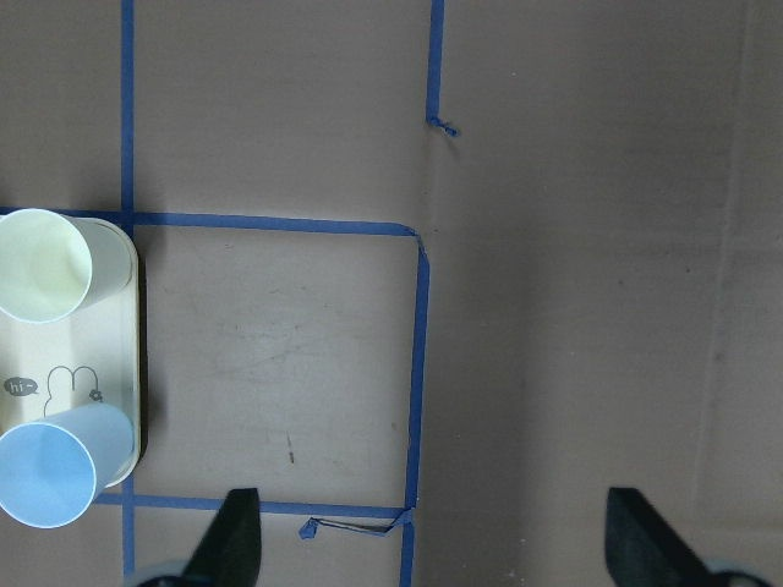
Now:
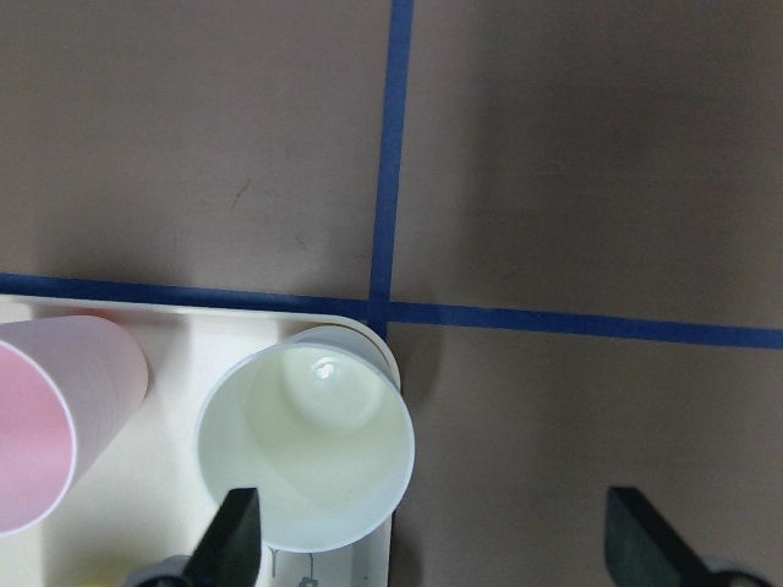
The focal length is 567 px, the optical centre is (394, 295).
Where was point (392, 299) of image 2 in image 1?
[135, 210]
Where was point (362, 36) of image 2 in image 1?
[107, 54]
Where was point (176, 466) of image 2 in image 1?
[10, 319]
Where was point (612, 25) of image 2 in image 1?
[250, 43]
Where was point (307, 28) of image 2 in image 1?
[75, 51]
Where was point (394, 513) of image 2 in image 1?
[146, 347]
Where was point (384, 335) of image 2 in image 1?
[130, 232]
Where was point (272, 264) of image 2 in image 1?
[62, 191]
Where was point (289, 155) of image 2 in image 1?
[68, 125]
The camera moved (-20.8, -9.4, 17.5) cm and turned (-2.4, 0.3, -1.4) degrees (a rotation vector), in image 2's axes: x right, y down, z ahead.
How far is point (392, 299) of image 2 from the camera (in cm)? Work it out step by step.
Match in image 1: (135, 210)
Lens distortion: small
Corrected for the turn = (135, 210) rotated by (2.4, -0.3, 1.4) degrees = (132, 179)
Shift in x = 132 - 392 = -260 px
Pixels from centre = 132 - 394 = -262 px
Depth = (focal length * move right - pixels from centre * move ahead) / shift = (567 * (-20.8) - (-262) * 17.5) / (-260) = (-11793.6 - (-4585)) / (-260) = -7208.6 / (-260) = 27.7 cm
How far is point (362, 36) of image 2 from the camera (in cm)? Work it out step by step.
Match in image 1: (107, 54)
Lens distortion: small
Corrected for the turn = (107, 54) rotated by (2.4, -0.3, 1.4) degrees = (104, 18)
Shift in x = 104 - 362 = -258 px
Pixels from centre = 104 - 394 = -290 px
Depth = (focal length * move right - pixels from centre * move ahead) / shift = (567 * (-20.8) - (-290) * 17.5) / (-258) = (-11793.6 - (-5075)) / (-258) = -6718.6 / (-258) = 26.0 cm
